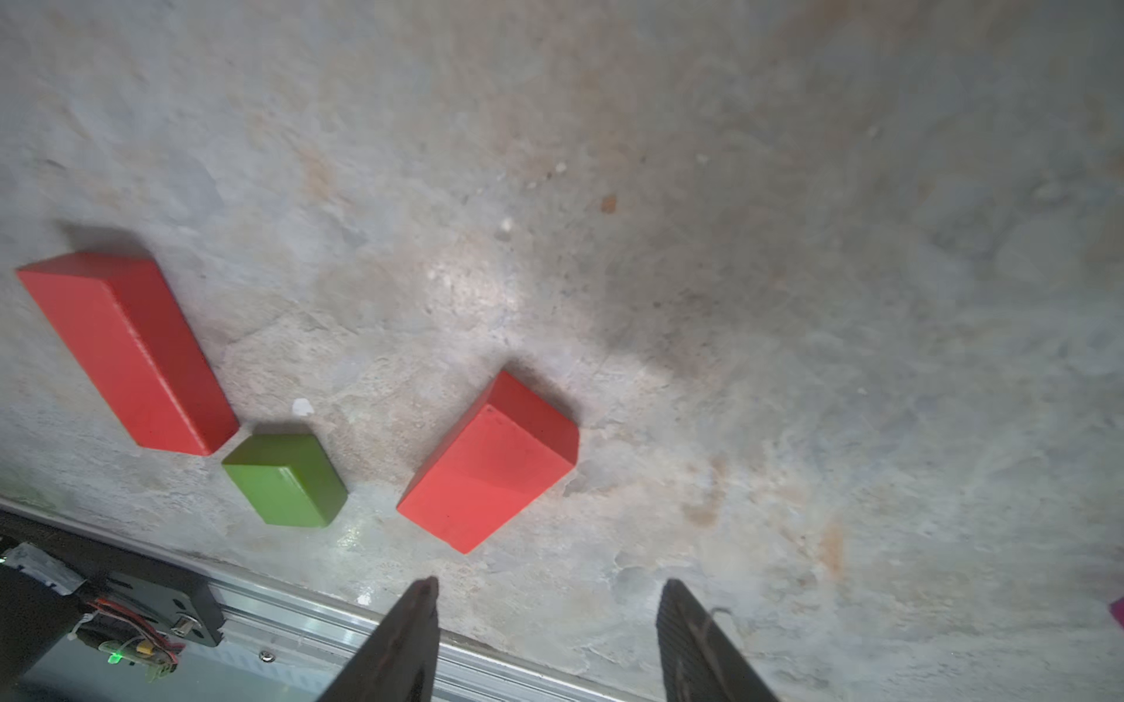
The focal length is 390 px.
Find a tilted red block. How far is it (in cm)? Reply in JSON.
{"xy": [487, 468], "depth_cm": 11.7}
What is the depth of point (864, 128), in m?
0.074
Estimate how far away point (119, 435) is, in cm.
16.8
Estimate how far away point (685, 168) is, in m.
0.083
